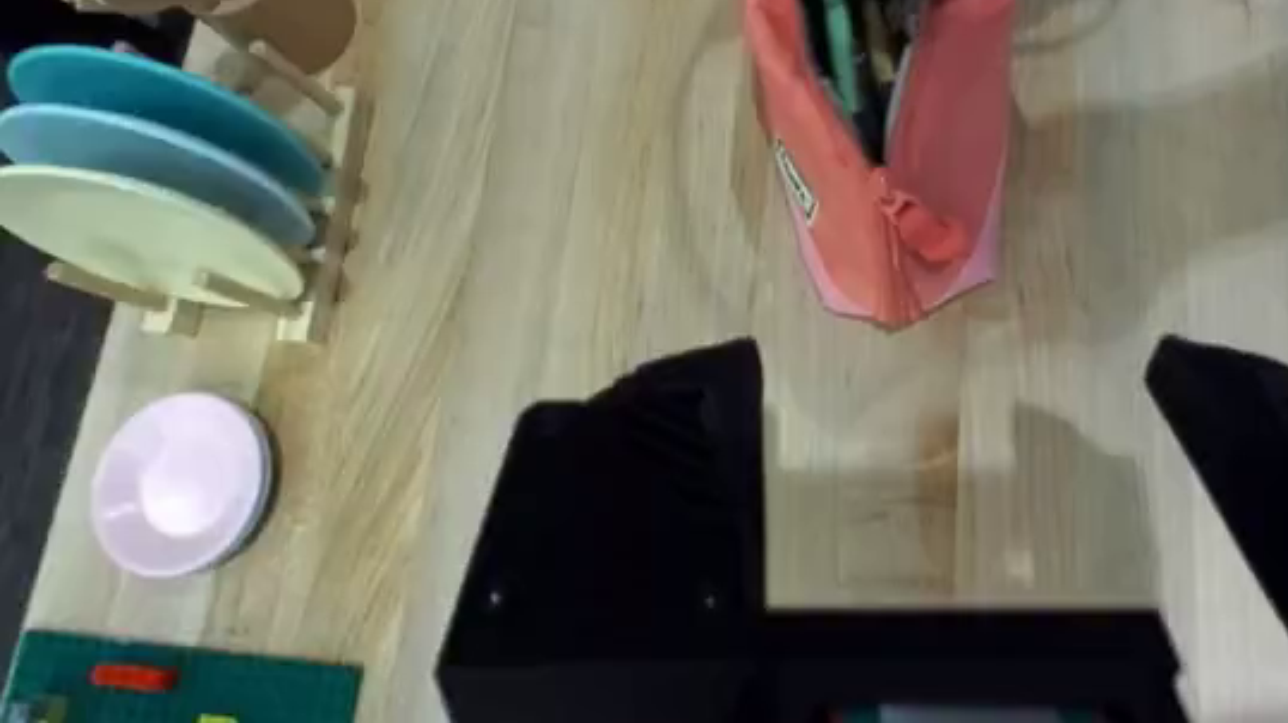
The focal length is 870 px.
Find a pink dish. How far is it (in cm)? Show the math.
Position in the image: (180, 489)
Endpoints: (183, 393), (183, 575)
Size in the image = 575 - 393 = 182 px
Physical size: about 7.9 cm
Depth = focal length * physical size / size in the image = 870 * 7.9 / 182 = 37.8 cm
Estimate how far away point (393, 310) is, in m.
0.408
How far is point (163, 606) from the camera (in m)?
0.385
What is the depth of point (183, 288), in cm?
39.0
